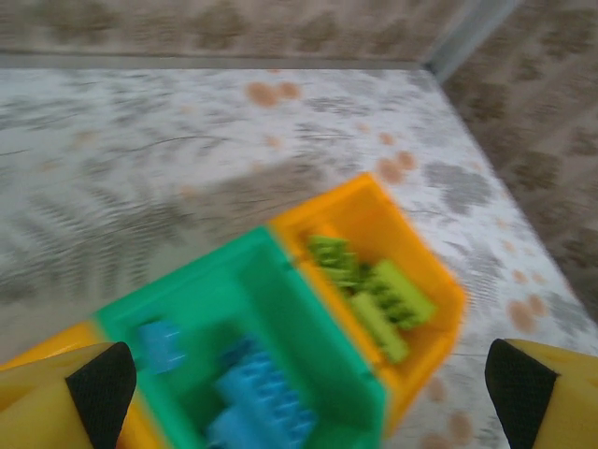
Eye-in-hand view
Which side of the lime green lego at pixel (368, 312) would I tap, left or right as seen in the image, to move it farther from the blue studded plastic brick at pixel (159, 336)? Left.
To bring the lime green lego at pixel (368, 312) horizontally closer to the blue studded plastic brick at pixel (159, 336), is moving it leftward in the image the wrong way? No.
